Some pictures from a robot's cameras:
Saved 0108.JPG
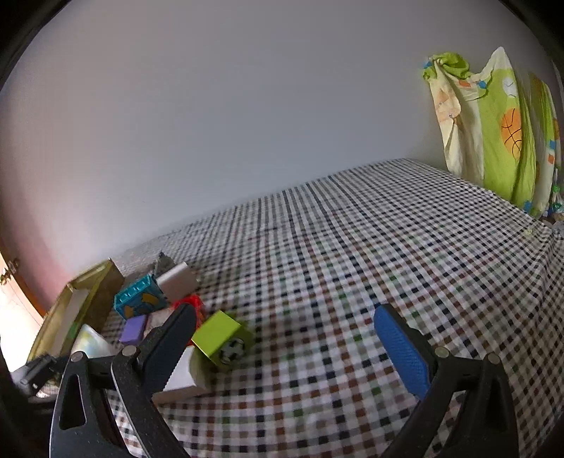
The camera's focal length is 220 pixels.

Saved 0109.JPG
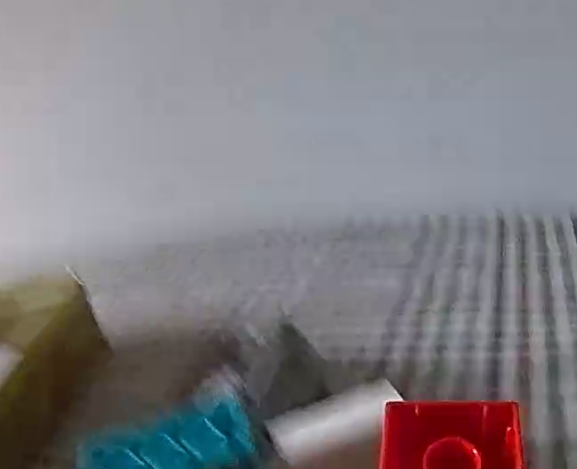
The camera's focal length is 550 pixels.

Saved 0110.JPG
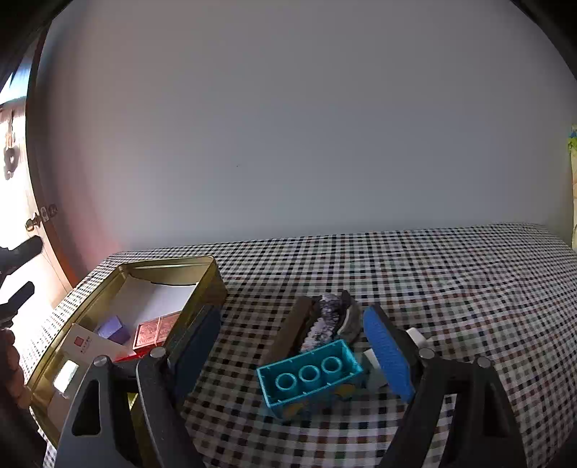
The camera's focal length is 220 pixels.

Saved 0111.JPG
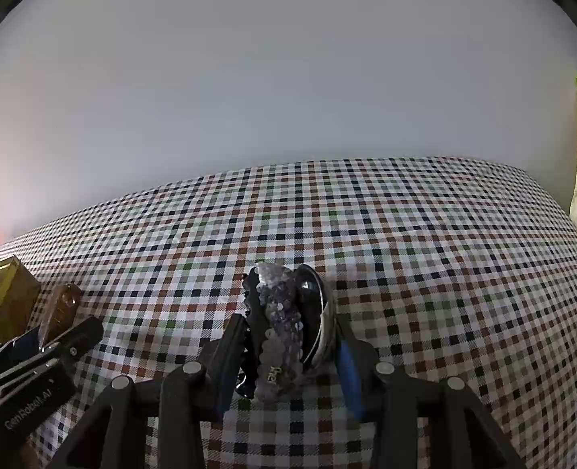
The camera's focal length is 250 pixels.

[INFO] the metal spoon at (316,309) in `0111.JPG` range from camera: 10.4 cm
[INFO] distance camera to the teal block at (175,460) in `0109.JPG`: 16.9 cm
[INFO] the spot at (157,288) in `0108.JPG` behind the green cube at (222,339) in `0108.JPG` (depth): 8.6 cm
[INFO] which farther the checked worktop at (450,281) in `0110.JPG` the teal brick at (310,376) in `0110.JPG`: The checked worktop
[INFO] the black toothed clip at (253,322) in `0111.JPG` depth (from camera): 10.4 cm
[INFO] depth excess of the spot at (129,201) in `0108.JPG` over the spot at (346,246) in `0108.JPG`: 18.2 cm
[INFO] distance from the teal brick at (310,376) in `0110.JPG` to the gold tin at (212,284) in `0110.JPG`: 15.8 cm
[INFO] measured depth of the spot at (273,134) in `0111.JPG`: 29.9 cm
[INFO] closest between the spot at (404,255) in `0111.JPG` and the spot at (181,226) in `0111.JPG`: The spot at (404,255) in `0111.JPG`
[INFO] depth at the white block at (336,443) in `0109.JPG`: 16.3 cm
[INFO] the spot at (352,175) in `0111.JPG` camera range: 24.4 cm
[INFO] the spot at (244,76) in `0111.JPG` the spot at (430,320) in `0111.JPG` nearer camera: The spot at (430,320) in `0111.JPG`
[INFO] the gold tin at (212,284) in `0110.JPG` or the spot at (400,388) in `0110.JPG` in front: The spot at (400,388) in `0110.JPG`
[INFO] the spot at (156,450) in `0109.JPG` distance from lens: 17.5 cm
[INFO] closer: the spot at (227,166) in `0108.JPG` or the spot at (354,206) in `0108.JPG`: The spot at (354,206) in `0108.JPG`
